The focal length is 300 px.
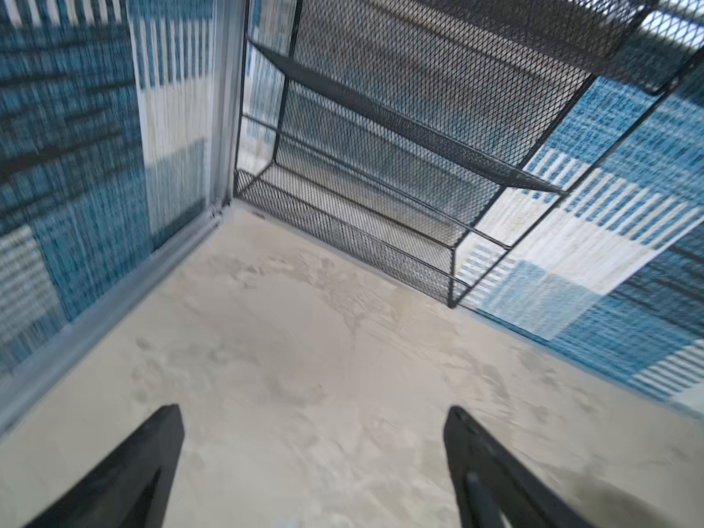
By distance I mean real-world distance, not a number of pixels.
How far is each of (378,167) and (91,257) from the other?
0.399 meters

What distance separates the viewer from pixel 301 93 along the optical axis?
410 millimetres

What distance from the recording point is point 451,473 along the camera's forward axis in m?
0.097

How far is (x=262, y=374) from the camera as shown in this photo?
32.6cm

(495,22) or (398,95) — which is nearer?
(495,22)

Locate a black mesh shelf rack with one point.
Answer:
[407,159]

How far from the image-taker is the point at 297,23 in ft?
1.204

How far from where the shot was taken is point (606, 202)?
442 mm

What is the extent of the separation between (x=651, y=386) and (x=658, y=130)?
421 mm

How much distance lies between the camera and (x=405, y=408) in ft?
1.203

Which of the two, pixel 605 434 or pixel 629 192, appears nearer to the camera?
pixel 629 192

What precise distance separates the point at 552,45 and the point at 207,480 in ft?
1.646

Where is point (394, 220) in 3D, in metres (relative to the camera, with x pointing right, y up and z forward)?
(0.065, 0.066, 0.490)

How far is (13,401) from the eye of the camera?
234 mm

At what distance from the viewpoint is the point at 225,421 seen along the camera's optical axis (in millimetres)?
282

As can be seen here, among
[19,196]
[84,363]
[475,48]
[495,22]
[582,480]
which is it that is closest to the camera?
[19,196]

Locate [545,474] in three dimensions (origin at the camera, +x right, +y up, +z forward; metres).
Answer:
(0.219, -0.227, 0.381)

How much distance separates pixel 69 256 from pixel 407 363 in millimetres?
422
